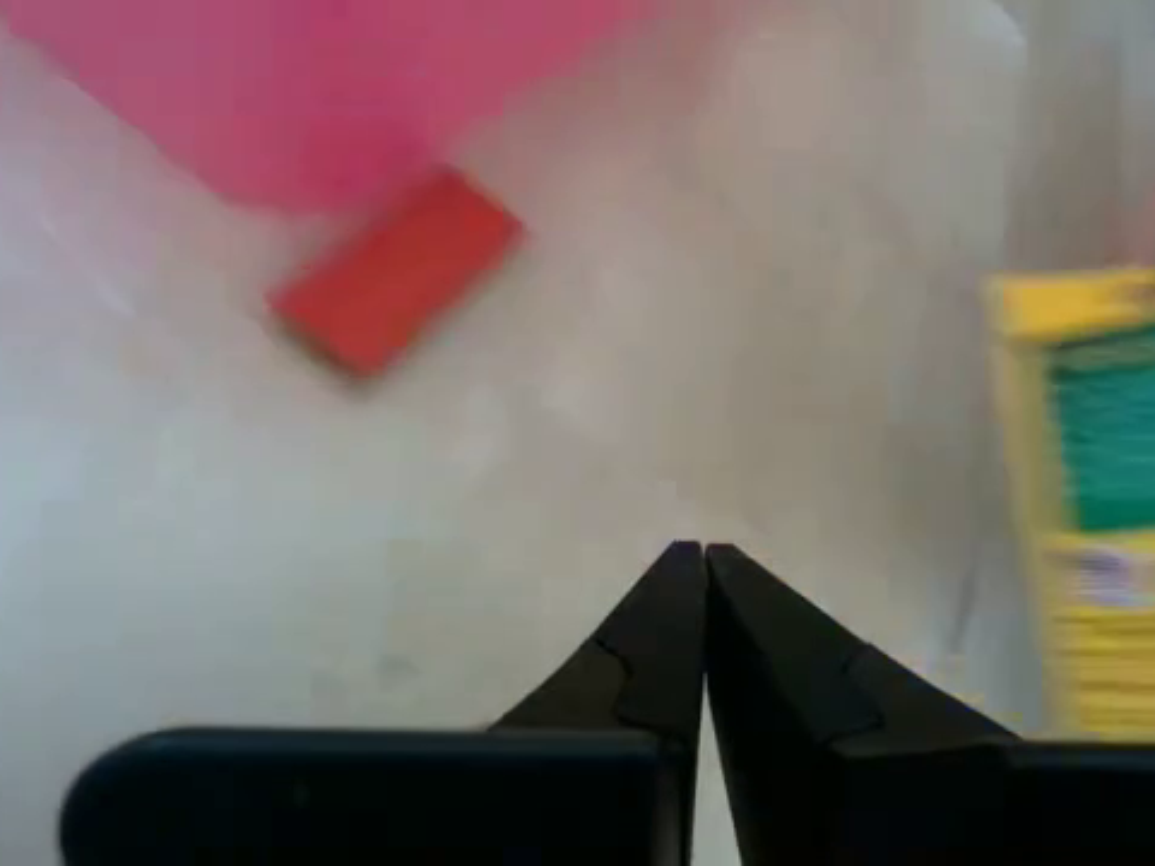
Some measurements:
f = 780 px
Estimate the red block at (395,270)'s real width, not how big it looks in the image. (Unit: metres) about 0.024 m
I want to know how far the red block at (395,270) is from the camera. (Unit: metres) about 0.145 m
